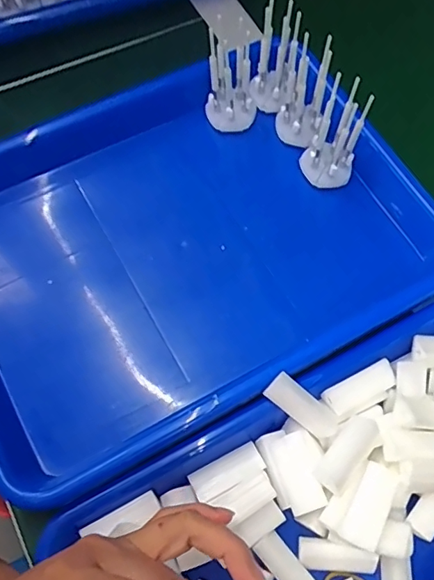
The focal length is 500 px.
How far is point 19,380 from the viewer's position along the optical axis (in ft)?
1.061

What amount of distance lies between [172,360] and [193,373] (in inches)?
0.66

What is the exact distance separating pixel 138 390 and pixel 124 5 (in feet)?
1.137

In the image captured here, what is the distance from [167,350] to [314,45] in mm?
233

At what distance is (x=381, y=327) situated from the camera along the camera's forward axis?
1.035 ft

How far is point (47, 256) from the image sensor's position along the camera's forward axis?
37.2 centimetres

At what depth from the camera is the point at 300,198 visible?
387 millimetres

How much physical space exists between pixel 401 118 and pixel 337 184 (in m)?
0.064

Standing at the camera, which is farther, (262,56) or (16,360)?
(262,56)

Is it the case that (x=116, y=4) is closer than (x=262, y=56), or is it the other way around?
(x=262, y=56)

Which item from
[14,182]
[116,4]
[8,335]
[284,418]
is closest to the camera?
[284,418]

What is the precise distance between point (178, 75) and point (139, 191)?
0.090 metres

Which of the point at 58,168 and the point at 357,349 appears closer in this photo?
the point at 357,349

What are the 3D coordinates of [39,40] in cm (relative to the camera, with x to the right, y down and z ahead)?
(-14.9, -20.8, 46.6)

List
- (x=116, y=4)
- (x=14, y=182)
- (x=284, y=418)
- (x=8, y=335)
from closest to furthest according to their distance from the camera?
(x=284, y=418), (x=8, y=335), (x=14, y=182), (x=116, y=4)

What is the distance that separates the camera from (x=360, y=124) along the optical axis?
1.137 feet

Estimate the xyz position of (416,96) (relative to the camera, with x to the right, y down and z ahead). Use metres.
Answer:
(0.144, -0.137, 0.364)

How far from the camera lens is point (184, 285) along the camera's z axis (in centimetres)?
35.8

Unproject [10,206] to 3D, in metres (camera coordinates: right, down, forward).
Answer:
(-0.151, -0.059, 0.388)

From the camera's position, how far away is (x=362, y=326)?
0.311m

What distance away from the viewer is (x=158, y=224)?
382mm

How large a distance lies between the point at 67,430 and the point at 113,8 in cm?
36.6

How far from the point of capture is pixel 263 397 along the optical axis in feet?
0.967
